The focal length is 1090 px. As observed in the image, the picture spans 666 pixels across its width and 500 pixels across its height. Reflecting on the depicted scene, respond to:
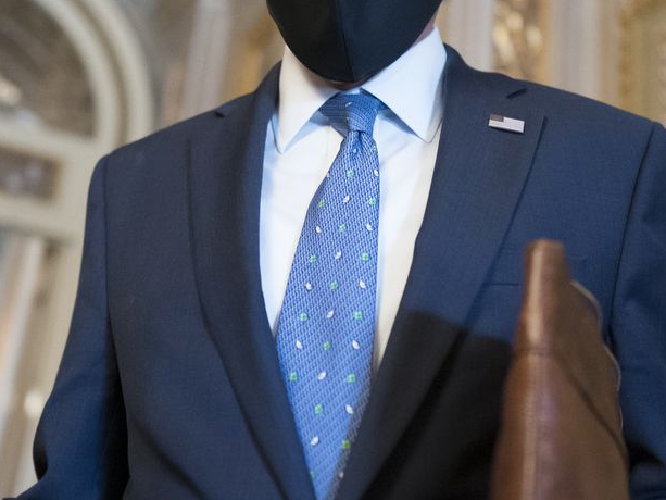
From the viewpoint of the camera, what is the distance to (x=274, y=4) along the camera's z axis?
1.36 m

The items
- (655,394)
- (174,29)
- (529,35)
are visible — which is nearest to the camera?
(655,394)

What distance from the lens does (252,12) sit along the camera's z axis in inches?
263

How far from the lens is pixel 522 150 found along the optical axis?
1.21m

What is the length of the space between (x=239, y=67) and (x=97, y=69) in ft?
6.66

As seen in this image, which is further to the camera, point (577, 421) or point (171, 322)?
point (171, 322)

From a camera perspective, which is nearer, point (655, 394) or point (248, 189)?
point (655, 394)

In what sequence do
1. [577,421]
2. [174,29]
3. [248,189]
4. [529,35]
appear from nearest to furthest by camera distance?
[577,421] < [248,189] < [529,35] < [174,29]

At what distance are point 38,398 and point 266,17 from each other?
3.18 meters

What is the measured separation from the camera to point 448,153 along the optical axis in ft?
3.96

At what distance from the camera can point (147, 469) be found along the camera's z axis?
118 cm

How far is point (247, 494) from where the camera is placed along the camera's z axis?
107 centimetres

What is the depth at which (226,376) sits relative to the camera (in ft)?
3.79

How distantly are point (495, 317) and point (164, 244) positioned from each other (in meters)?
0.42

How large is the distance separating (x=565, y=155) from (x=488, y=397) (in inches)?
12.0

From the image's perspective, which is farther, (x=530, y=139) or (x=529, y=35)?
(x=529, y=35)

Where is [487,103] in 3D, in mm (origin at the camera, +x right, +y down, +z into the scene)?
(182, -172, 1278)

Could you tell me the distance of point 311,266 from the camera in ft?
3.93

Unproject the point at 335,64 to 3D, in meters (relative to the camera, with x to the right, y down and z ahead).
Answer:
(0.00, -0.22, 1.29)

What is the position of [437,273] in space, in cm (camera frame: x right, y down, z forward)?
(11, 2, 110)

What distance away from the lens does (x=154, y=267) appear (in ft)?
4.26

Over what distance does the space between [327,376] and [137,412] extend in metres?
0.23

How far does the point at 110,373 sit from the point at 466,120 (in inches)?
21.1
